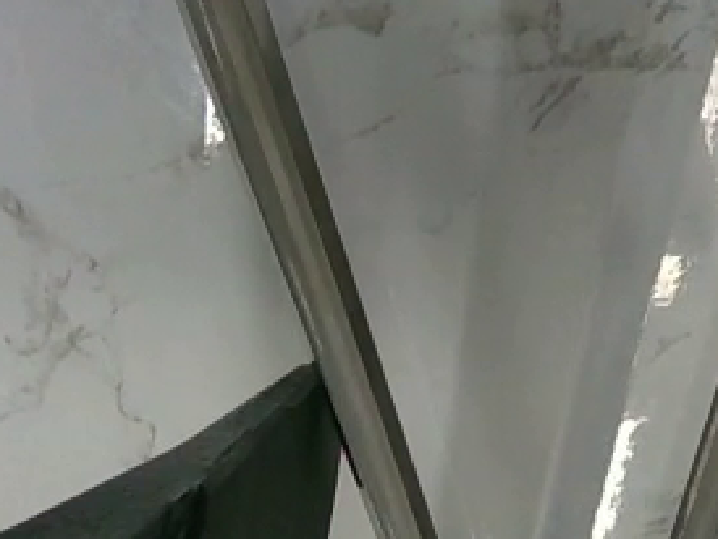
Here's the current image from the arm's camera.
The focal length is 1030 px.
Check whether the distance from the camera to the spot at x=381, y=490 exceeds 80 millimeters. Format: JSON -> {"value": true}
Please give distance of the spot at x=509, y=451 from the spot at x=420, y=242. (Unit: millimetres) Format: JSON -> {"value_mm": 47}
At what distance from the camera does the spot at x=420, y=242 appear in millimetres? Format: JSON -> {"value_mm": 163}
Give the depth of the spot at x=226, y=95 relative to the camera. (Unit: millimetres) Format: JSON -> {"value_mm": 153}
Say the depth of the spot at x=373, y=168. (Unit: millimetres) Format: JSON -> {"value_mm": 157}
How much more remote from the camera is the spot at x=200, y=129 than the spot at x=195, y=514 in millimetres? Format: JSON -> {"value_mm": 58}
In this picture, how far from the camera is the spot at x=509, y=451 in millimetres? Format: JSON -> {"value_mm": 185}
